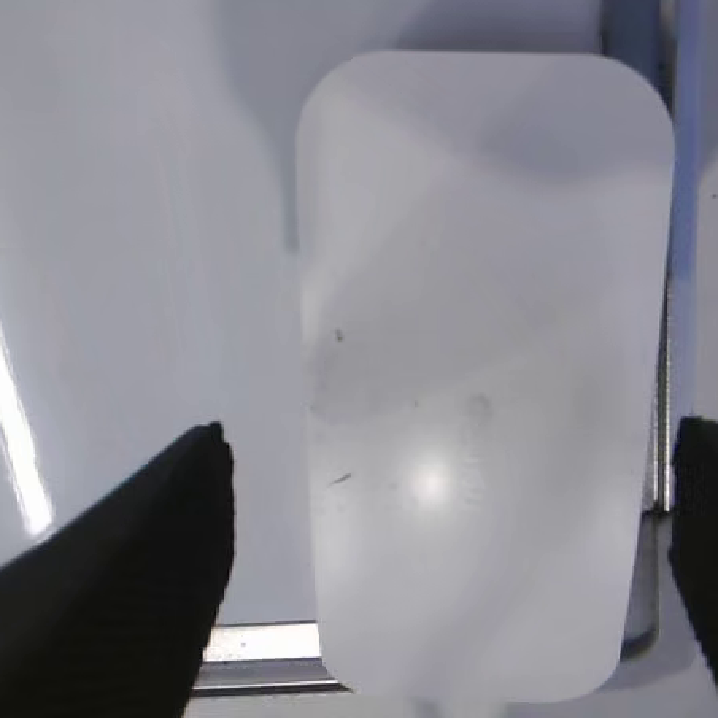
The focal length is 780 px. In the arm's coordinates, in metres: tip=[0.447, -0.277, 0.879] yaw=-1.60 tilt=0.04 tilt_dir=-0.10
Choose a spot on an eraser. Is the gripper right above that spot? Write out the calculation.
Eraser: at (483, 369)
Going straight down, the gripper lands at: (445, 392)
Error right in the picture ≈ 0.008 m
Error up in the picture ≈ 0.004 m
Picture right, in the arm's axes = (cos(yaw), sin(yaw)) = (cos(-1.60), sin(-1.60)) = (-0.029, -1.000)
Picture up, in the arm's axes = (-sin(yaw), cos(yaw)) = (1.000, -0.029)
Move = error right × picture right + error up × picture up = 0.008 × (-0.029, -1.000) + 0.004 × (1.000, -0.029) = (0.004, -0.008) m
New position = tip + move = (0.447, -0.277) + (0.004, -0.008) = (0.451, -0.285) m
Length of the move = √(0.004² + (-0.008)²) = 0.009 m
Lined up (within 0.02 m)? 0.009 < 0.02, so yes
